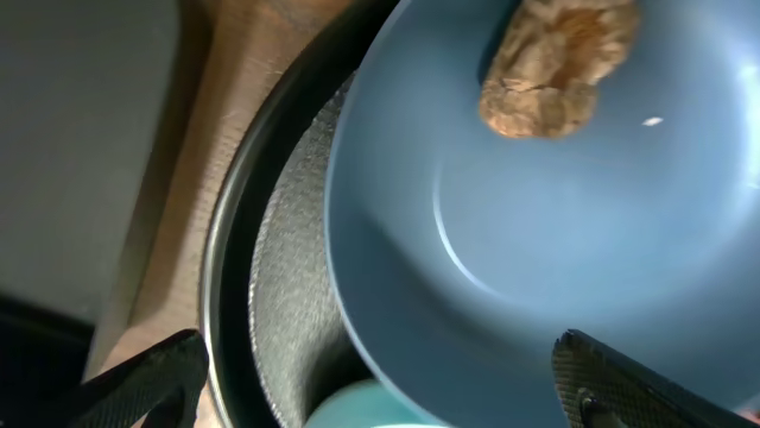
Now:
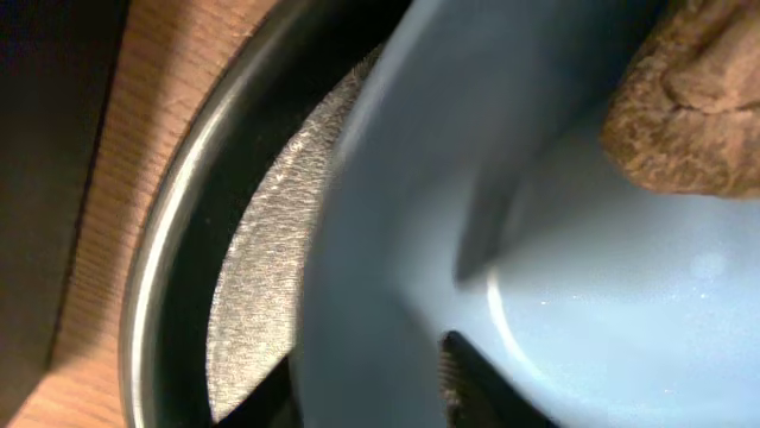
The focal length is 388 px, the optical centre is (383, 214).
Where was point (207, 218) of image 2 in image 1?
[255, 185]
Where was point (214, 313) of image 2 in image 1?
[255, 259]
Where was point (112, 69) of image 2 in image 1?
[194, 98]
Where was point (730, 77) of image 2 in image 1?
[527, 73]
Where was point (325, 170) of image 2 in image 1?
[327, 150]
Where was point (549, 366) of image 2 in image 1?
[486, 276]
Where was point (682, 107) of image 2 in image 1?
[508, 90]
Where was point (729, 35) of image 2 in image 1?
[523, 53]
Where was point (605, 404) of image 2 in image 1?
[530, 303]
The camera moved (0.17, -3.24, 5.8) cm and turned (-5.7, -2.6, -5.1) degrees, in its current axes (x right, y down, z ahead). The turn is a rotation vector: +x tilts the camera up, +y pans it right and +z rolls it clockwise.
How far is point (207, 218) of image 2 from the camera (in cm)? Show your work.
In image 1: (255, 185)
Lens distortion: small
Without the rotation = (255, 185) rotated by (5.7, 2.6, 5.1) degrees = (277, 136)
Parallax in y = 136 − 218 = -82 px
Pixels from centre = 136 − 214 = -78 px
Depth = (focal length × move down − pixels from centre × move ahead) ÷ parallax = (388 × (-3.24) − (-78) × 5.8) ÷ (-82) = (-1257.12 − (-452.4)) ÷ (-82) = -804.72 ÷ (-82) = 9.8 cm
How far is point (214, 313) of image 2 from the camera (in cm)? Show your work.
In image 1: (255, 259)
Lens distortion: small
Without the rotation = (255, 259) rotated by (5.7, 2.6, 5.1) degrees = (273, 209)
Parallax in y = 209 − 313 = -104 px
Pixels from centre = 209 − 214 = -5 px
Depth = (focal length × move down − pixels from centre × move ahead) ÷ parallax = (388 × (-3.24) − (-5) × 5.8) ÷ (-104) = (-1257.12 − (-29)) ÷ (-104) = -1228.12 ÷ (-104) = 11.8 cm
